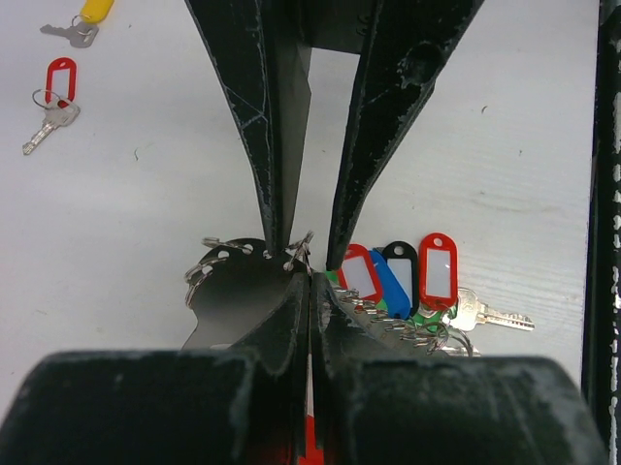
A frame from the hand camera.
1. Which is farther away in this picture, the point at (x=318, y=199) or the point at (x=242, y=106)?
The point at (x=318, y=199) is further away.
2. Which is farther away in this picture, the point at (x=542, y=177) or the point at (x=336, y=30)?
The point at (x=542, y=177) is further away.
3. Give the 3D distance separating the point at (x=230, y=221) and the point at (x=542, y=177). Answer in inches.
About 8.0 inches.
